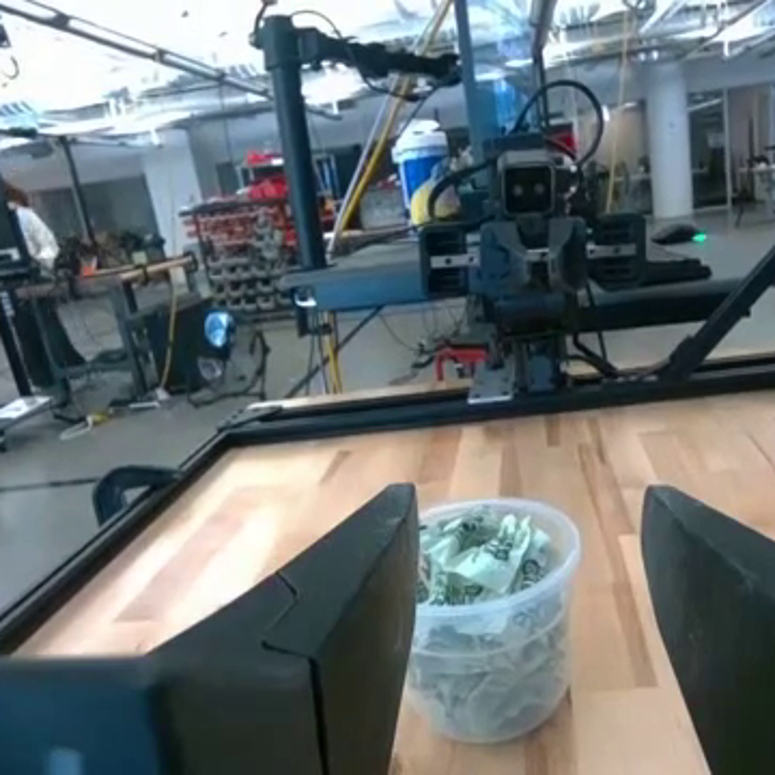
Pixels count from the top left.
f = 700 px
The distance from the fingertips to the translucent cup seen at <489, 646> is 6.9 inches.
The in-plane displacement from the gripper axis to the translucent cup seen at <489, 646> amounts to 0.1 inches left and 5.0 inches down.
